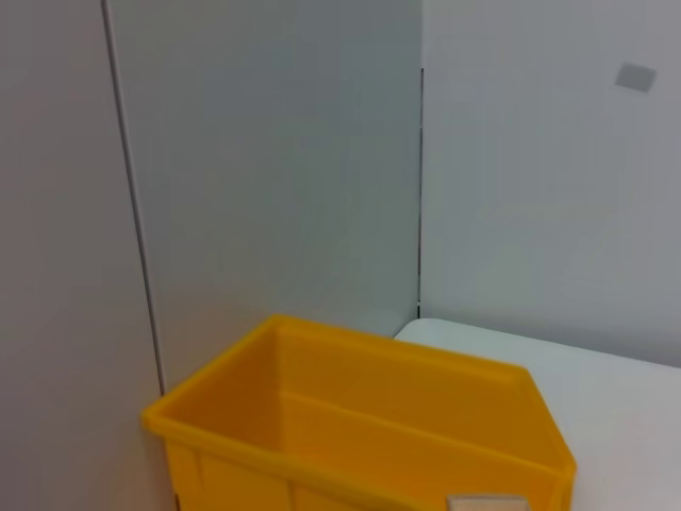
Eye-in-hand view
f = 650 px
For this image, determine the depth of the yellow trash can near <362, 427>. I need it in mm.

459

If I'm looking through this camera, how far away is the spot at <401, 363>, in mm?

429

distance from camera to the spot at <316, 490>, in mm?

326

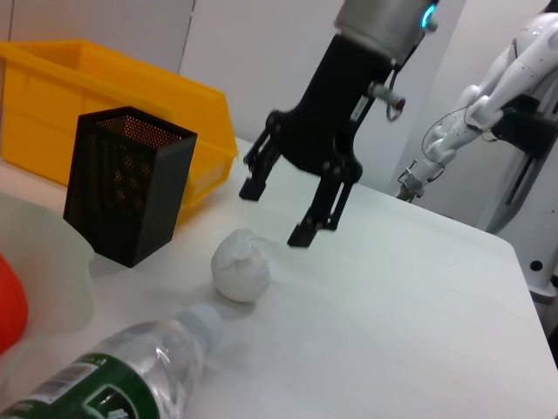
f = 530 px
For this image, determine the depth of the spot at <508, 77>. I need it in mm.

1811

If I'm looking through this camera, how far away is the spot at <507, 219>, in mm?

2032

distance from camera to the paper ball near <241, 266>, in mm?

423

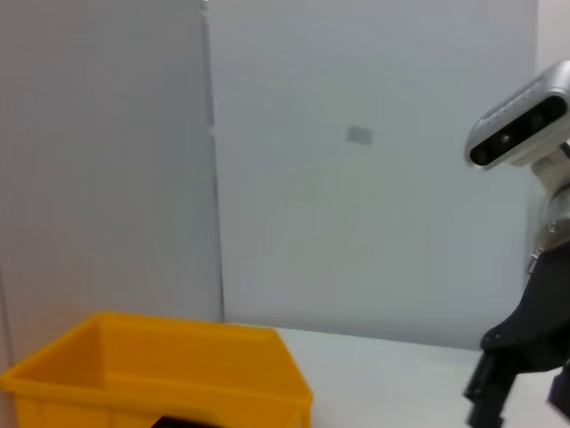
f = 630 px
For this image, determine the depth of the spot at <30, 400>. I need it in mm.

497

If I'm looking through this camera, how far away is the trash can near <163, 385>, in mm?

605

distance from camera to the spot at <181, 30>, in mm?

762

